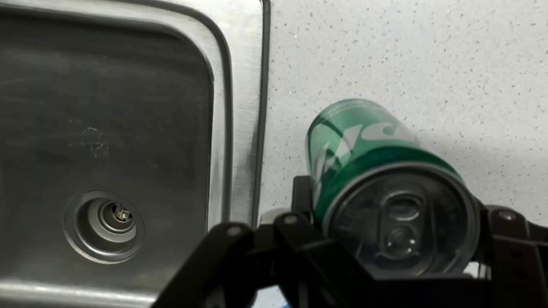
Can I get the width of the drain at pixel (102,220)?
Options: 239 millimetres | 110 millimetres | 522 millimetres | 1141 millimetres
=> 110 millimetres
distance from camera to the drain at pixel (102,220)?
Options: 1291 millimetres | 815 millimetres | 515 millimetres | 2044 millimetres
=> 515 millimetres
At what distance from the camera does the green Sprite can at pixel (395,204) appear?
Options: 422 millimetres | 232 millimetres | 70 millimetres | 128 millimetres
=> 128 millimetres
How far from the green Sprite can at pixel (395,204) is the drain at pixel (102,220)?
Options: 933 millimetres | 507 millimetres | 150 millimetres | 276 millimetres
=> 507 millimetres
